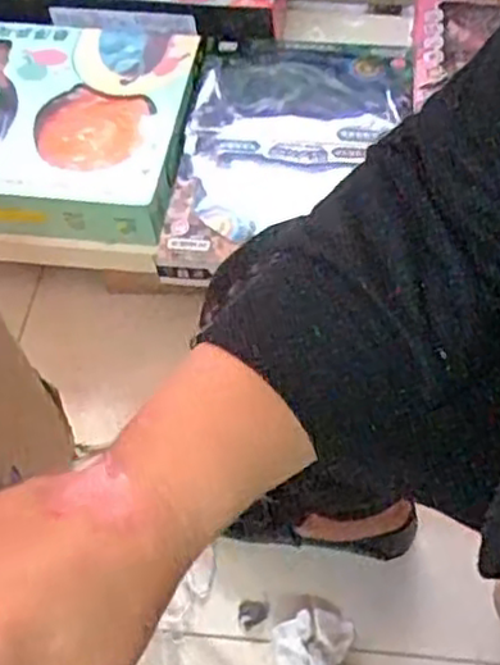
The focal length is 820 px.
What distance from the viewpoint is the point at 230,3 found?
3.731 ft

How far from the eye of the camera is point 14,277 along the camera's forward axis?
1046mm

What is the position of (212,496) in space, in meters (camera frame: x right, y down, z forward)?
(-0.015, 0.065, 0.335)

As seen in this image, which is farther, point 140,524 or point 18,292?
point 18,292

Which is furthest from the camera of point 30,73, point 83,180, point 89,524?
point 30,73

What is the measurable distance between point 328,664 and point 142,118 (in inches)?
25.78

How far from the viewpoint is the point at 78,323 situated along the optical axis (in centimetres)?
105.7

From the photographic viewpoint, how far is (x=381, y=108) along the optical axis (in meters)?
1.08

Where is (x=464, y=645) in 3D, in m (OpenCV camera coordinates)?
(0.213, 0.308, 0.821)

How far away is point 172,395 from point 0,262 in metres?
0.74

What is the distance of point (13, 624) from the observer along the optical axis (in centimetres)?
28.5

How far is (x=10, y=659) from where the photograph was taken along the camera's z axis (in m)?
0.28

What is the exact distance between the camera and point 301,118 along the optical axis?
3.463ft

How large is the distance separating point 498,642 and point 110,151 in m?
0.69

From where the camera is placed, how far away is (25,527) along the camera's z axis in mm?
307

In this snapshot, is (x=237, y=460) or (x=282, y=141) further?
(x=282, y=141)

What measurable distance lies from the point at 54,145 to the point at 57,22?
0.23 metres

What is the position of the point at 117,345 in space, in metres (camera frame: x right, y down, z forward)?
(-0.168, 0.015, 1.055)

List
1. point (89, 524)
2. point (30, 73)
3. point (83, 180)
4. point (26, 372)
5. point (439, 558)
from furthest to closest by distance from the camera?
point (30, 73)
point (83, 180)
point (439, 558)
point (26, 372)
point (89, 524)

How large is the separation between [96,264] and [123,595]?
0.73m

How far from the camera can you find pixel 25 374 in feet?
2.52

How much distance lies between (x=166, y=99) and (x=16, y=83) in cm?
19.2
